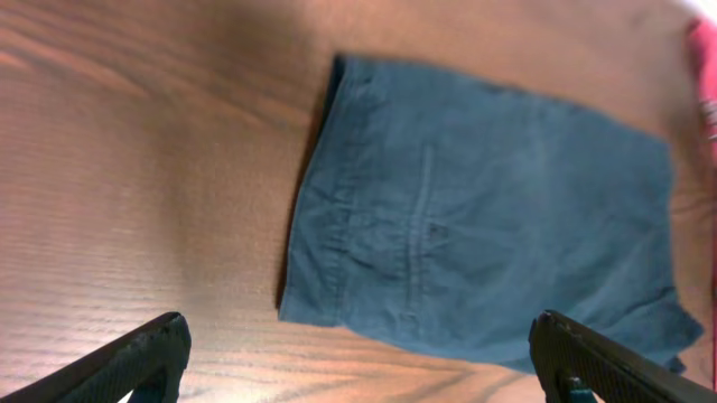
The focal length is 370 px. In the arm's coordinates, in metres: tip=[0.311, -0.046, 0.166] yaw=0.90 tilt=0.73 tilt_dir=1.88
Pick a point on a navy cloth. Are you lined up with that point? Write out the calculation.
Navy cloth: at (482, 218)
Where the gripper would land if it went straight down: (245, 280)
Gap right in the image ≈ 0.208 m
Gap up in the image ≈ 0.051 m
Image right, in the arm's axes = (cos(yaw), sin(yaw)) = (cos(0.90), sin(0.90)) = (0.622, 0.783)
Image up, in the arm's axes = (-sin(yaw), cos(yaw)) = (-0.783, 0.622)
Move = gap right × image right + gap up × image up = 0.208 × (0.622, 0.783) + 0.051 × (-0.783, 0.622) = (0.089, 0.195) m
Target = tip + move = (0.311, -0.046) + (0.089, 0.195) = (0.400, 0.149) m
Distance to move = √(0.089² + 0.195²) = 0.214 m
Lined up (within 0.02 m)? 0.214 ≥ 0.02, so no
